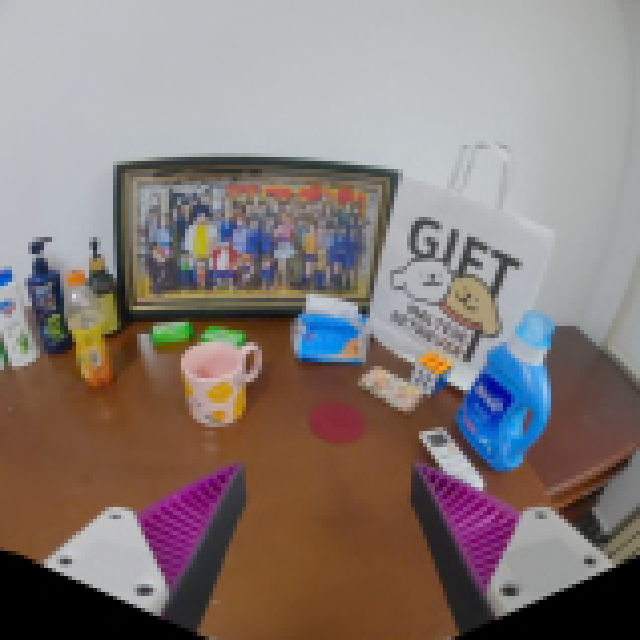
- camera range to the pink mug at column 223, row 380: 47.2 centimetres
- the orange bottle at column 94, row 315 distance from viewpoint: 48.4 centimetres
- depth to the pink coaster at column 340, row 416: 56.1 centimetres
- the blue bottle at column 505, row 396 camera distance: 46.1 centimetres
